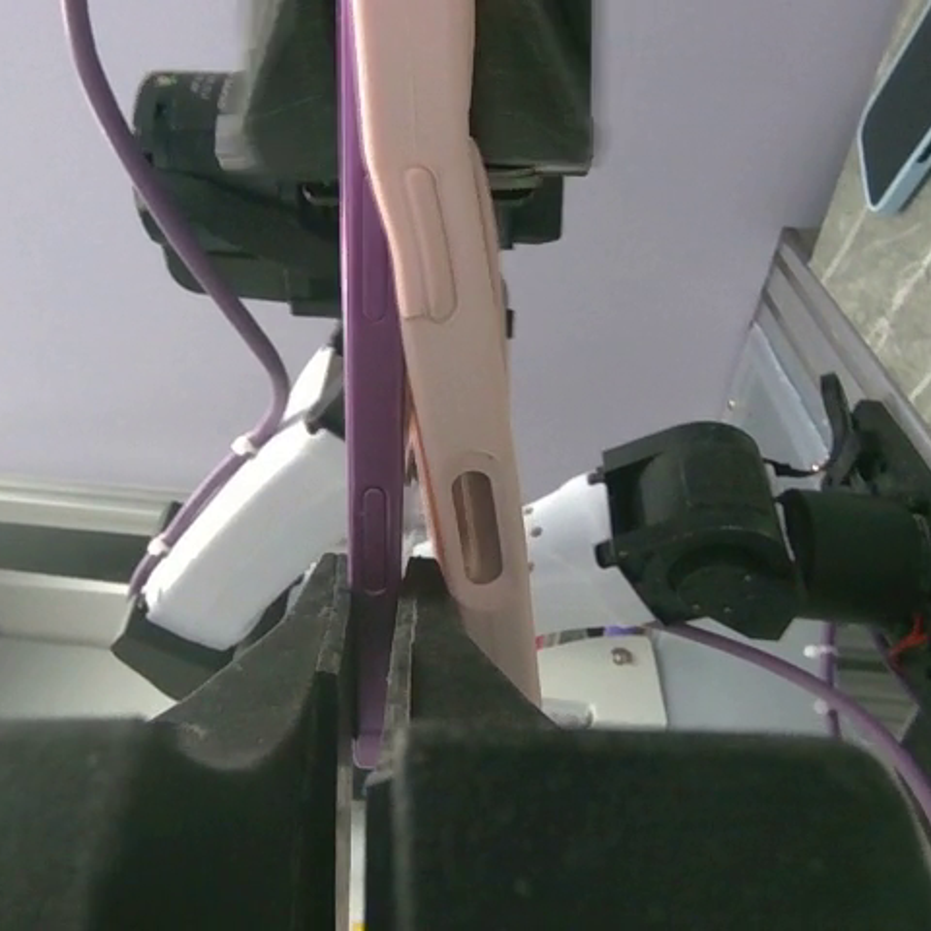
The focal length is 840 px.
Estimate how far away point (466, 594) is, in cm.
11.3
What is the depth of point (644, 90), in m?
0.56
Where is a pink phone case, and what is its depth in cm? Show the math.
Location: (449, 330)
Endpoints: (406, 355), (508, 344)
Size in pixels = √((508 - 406)² + (355 - 344)²) = 103 px
Real size ≈ 1.3 cm
Distance = focal length · real size / size in pixels = 840 · 1.3 / 103 = 10.6 cm
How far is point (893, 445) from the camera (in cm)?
42.8
